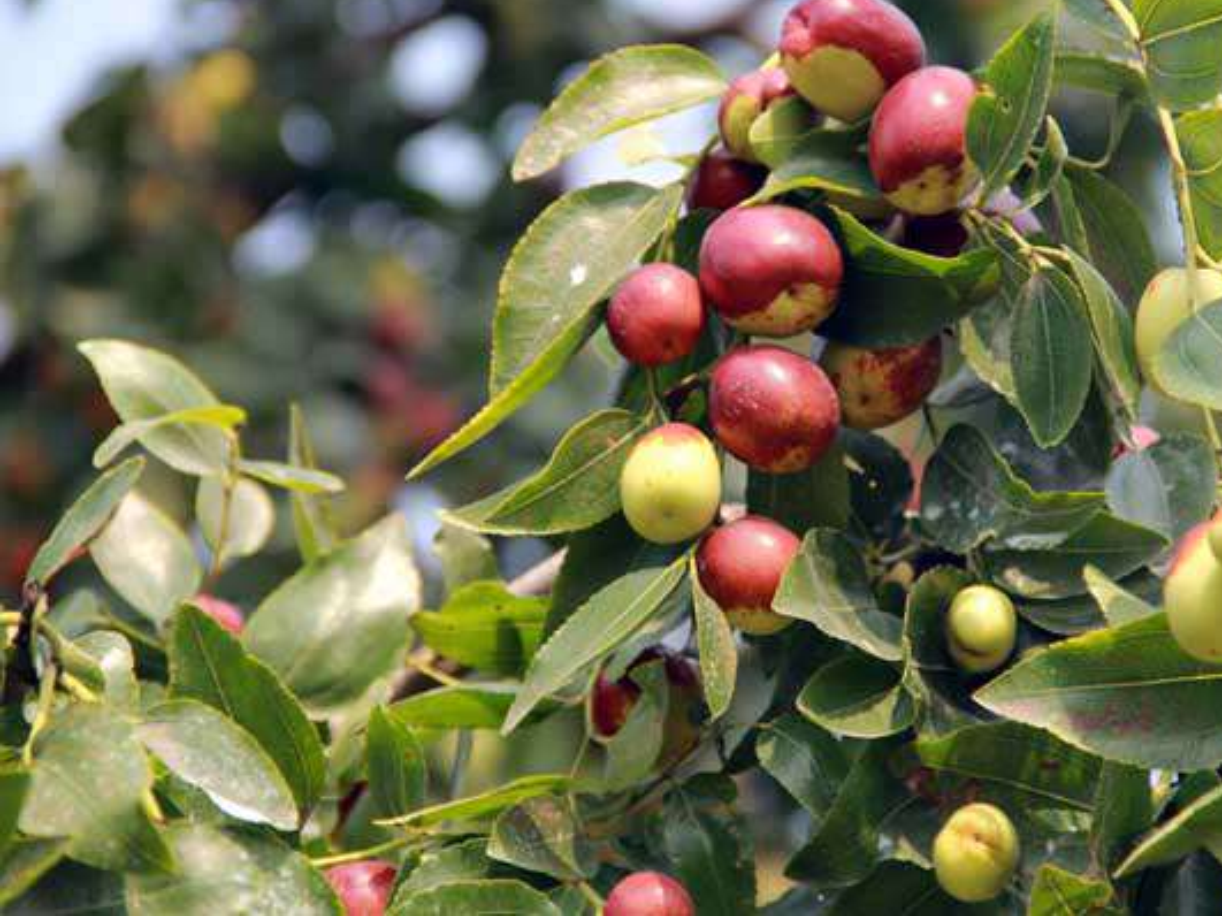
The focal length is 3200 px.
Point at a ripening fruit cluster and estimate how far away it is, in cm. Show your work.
Position in the image: (792, 288)
Opposite edges: (705, 588), (884, 3)
Apparent size = sqrt((884 - 705)**2 + (588 - 3)**2) = 612 px
Actual size ~ 12.2 cm
Distance from the camera = focal length * actual size / apparent size = 3200 * 12.2 / 612 = 63.8 cm
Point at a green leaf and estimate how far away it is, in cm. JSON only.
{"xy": [1144, 696], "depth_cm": 58.0}
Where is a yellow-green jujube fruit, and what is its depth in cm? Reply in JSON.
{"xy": [1216, 604], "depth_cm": 55.6}
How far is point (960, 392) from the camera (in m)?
0.707
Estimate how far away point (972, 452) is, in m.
0.656
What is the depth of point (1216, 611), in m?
0.556
